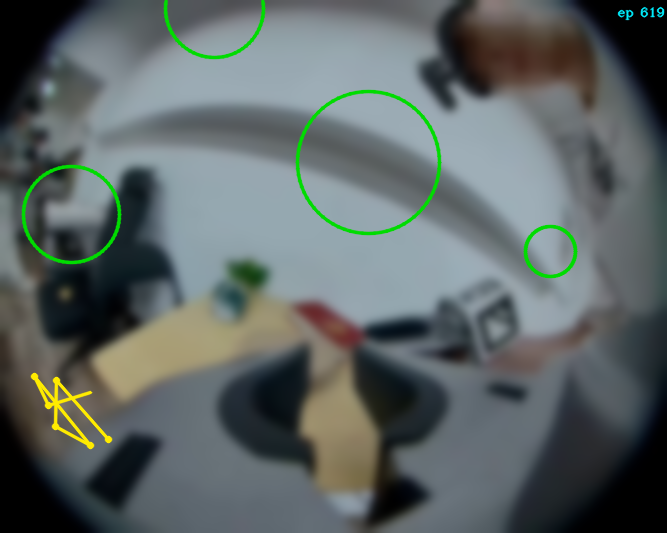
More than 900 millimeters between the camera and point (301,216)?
Nope
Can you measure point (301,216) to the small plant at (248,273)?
340 millimeters
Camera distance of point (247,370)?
65 millimeters
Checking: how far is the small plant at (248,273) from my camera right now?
635 millimeters
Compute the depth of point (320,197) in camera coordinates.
638 millimeters
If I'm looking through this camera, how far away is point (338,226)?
659 millimeters
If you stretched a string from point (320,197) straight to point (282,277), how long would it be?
390 millimeters
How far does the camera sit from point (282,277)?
688 millimeters
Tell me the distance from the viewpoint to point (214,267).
671 millimeters
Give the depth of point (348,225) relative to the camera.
659 millimeters
